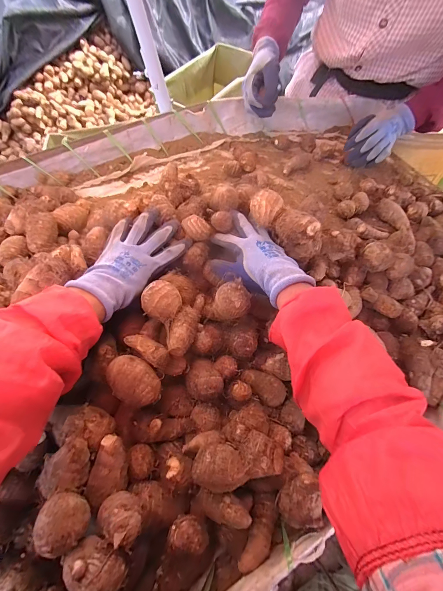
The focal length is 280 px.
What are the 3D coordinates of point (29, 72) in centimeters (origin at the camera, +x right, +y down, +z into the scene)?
(-109.0, -126.6, 160.5)

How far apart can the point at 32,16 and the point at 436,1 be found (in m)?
1.956

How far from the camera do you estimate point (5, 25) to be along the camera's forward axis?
1.483 meters

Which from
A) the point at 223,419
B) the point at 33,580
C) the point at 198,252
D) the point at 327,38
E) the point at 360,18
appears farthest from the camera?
the point at 327,38

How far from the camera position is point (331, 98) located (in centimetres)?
72.1

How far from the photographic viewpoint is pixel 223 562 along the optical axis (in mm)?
342

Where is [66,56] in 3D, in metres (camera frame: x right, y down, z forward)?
(-0.908, -1.395, 1.657)

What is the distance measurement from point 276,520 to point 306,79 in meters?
0.977

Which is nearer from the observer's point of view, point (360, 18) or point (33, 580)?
point (33, 580)

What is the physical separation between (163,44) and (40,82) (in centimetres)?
74.6

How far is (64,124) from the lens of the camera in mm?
1672

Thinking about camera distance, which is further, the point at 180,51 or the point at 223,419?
the point at 180,51

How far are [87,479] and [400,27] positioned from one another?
3.041 feet

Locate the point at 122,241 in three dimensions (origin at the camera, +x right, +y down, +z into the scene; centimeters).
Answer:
(-14.7, -8.1, 42.2)

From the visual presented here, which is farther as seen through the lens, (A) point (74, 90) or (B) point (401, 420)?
(A) point (74, 90)

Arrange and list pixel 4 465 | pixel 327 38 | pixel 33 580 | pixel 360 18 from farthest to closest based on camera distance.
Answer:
1. pixel 327 38
2. pixel 360 18
3. pixel 33 580
4. pixel 4 465

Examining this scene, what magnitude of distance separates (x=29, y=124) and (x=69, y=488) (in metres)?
2.066

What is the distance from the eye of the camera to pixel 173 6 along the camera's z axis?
165.6 centimetres

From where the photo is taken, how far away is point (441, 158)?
830mm

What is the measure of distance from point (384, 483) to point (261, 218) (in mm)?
337

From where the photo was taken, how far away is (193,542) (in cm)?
30.3

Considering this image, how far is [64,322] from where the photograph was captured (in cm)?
30.7

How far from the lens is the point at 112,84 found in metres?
1.754
